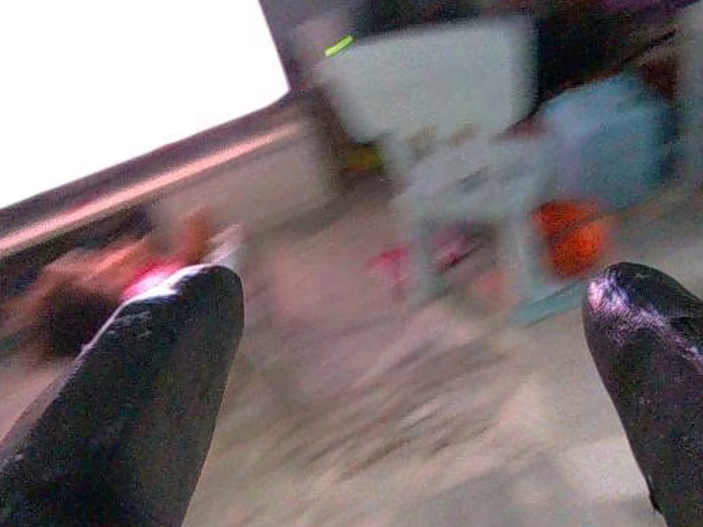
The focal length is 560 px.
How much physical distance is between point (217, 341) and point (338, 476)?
1.016m

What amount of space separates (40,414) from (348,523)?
0.986m

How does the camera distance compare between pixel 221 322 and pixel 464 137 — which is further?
pixel 464 137

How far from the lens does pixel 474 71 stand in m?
0.933

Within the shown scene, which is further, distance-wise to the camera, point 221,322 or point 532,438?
point 532,438

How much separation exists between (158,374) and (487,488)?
968mm

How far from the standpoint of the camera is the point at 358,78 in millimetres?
1041

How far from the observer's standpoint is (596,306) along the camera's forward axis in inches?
3.74

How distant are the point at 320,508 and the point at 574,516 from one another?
0.431m

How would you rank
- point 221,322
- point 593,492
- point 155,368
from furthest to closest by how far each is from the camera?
1. point 593,492
2. point 221,322
3. point 155,368

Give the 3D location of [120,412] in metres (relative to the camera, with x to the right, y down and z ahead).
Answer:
(-0.026, 0.017, 0.063)

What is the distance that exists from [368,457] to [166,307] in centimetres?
103.1

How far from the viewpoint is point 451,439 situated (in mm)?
1022

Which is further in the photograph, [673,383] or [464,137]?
[464,137]

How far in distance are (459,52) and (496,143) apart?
182mm

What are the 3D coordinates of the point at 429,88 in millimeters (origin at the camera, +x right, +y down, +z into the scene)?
(140, -312, 989)

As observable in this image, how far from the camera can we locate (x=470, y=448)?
99.4 centimetres

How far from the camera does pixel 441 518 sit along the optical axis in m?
0.911

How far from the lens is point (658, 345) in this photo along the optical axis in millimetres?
74

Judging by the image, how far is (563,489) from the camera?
886 millimetres

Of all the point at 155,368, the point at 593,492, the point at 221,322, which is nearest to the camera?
the point at 155,368

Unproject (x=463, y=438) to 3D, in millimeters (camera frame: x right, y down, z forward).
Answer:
(207, 324, 1014)

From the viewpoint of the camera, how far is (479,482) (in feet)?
3.075
